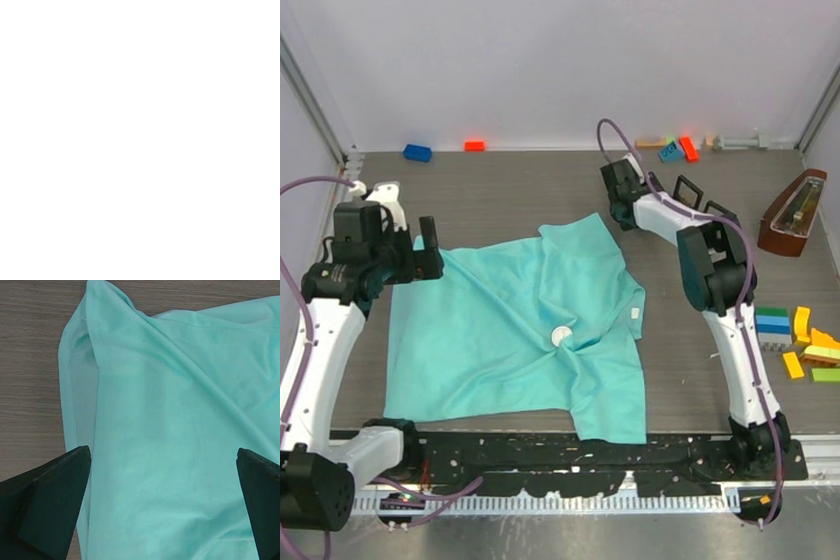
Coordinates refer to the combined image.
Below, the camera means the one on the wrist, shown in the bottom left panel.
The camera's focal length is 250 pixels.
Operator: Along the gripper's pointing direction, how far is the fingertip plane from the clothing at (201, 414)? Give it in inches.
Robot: 5.7 inches more.
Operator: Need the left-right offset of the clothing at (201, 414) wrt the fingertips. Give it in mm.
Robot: That's 49 millimeters right.
